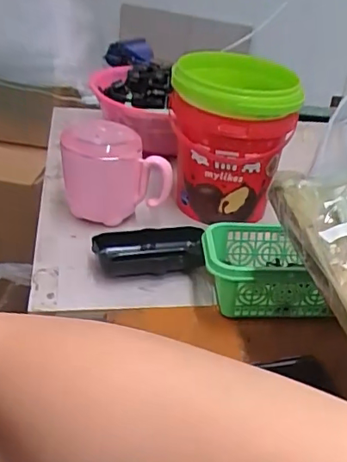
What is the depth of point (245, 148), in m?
0.513
